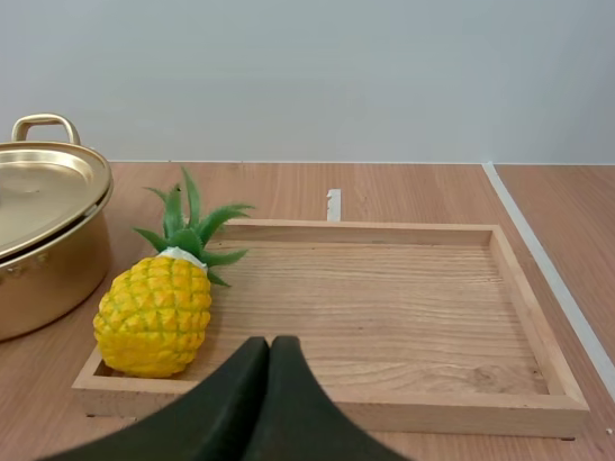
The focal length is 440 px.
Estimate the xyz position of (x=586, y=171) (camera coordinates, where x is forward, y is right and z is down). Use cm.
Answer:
(44.9, 29.5, -6.2)

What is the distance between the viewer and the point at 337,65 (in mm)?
418

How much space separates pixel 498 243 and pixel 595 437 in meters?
0.141

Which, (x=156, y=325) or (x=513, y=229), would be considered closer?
(x=156, y=325)

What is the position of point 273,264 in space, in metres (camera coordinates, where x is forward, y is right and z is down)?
(0.326, -0.025, 0.026)

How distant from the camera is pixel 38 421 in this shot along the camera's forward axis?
9.33 inches

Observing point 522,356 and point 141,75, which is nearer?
point 522,356

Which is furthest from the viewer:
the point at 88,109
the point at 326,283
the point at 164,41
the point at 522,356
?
the point at 88,109

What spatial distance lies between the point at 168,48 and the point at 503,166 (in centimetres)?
36.2

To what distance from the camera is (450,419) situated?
216 millimetres

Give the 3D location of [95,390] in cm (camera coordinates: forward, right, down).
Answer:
(22.6, -11.0, 8.3)

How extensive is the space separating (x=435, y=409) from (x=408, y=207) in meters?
0.222

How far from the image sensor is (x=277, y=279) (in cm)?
31.3

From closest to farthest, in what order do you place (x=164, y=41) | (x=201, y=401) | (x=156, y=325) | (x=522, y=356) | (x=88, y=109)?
(x=201, y=401) → (x=156, y=325) → (x=522, y=356) → (x=164, y=41) → (x=88, y=109)

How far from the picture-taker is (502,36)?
38.9 centimetres

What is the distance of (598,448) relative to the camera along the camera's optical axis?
0.212m

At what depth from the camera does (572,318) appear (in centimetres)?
28.3

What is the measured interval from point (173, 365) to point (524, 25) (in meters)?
0.397

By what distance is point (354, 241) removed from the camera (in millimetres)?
343

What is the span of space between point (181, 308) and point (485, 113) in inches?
14.17

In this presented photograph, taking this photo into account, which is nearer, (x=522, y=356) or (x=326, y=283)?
(x=522, y=356)

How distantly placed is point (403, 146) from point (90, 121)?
33.6cm

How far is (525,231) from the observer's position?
14.40 inches
